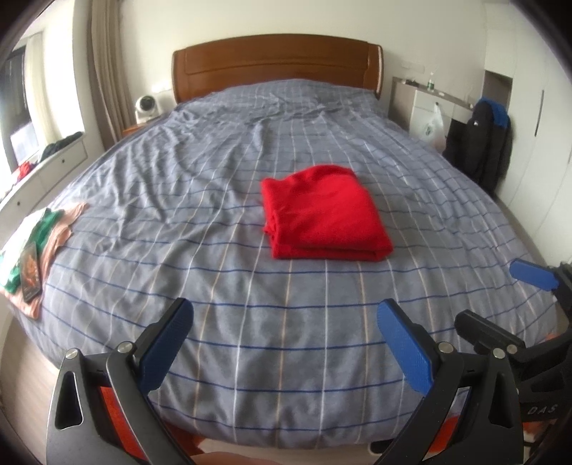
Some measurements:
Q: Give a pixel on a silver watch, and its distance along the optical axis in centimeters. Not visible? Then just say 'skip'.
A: skip
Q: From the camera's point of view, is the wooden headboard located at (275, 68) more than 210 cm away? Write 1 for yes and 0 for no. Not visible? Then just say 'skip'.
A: 0.
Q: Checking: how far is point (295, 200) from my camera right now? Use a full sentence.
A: From the lens, point (295, 200) is about 37 cm away.
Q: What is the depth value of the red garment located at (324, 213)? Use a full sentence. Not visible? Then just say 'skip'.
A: The red garment located at (324, 213) sits 34 cm from the camera.
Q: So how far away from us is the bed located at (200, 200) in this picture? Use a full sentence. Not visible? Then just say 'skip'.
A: The camera sees the bed located at (200, 200) at a depth of 43 cm.
